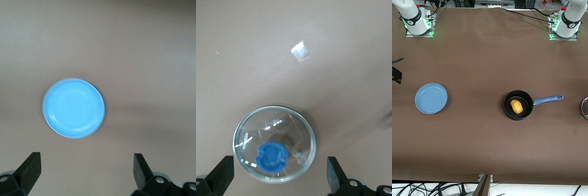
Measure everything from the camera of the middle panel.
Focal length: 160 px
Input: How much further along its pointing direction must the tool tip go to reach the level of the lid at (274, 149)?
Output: 10.9 cm
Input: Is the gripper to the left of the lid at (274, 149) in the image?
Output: nope
